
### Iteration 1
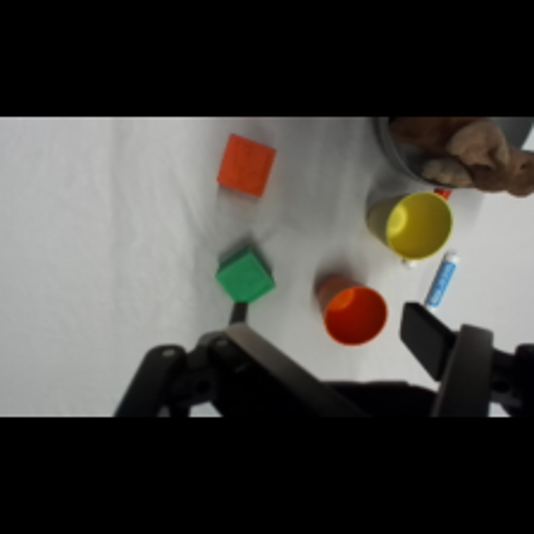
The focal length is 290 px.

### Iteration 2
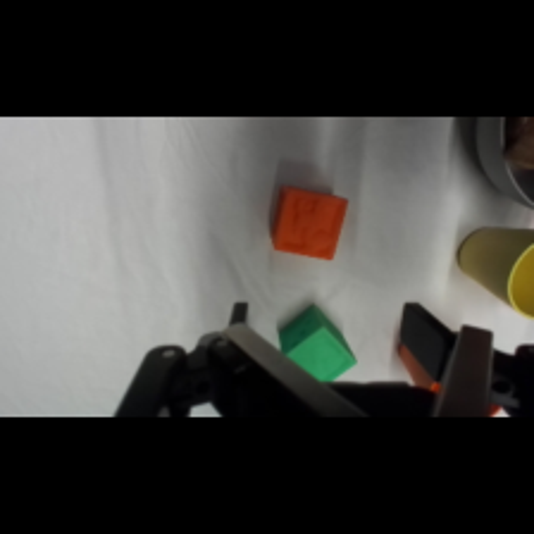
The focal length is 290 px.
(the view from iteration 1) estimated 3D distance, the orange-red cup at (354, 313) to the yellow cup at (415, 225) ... 5.9 inches

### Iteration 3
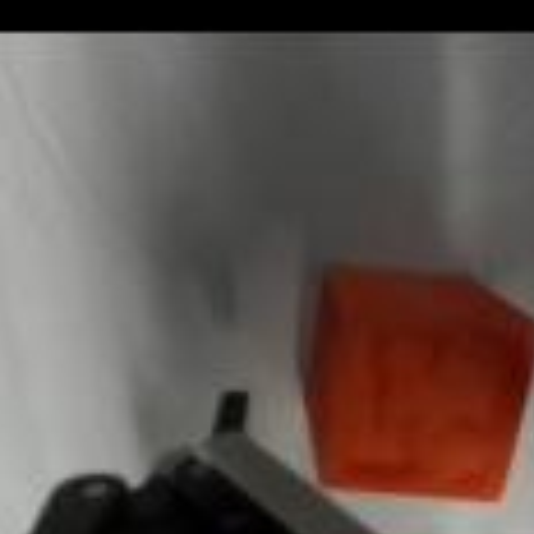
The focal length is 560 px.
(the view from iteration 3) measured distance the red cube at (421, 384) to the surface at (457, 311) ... 1.0 inches
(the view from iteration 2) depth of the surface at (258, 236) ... 12.1 inches
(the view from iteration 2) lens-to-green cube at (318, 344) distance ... 11.4 inches
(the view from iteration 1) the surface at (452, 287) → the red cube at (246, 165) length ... 14.3 inches
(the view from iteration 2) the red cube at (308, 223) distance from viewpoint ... 10.1 inches
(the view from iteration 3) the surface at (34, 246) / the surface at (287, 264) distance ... 3.4 inches
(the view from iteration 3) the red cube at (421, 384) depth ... 6.0 inches
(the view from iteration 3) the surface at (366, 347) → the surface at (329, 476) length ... 1.6 inches
